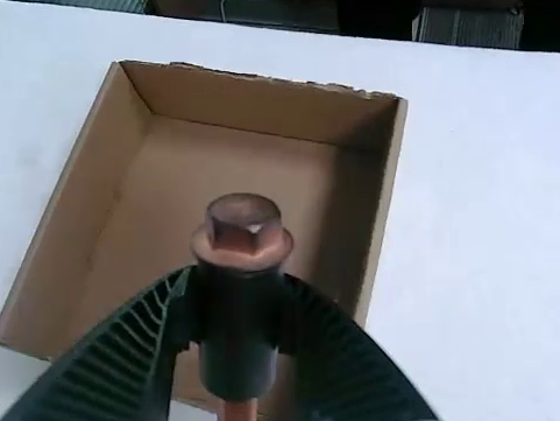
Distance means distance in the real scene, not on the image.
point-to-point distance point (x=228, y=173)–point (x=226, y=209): 19 centimeters
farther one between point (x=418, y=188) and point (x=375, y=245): Point (x=418, y=188)
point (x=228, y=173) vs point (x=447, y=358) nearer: Point (x=447, y=358)
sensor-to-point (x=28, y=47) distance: 36 centimeters
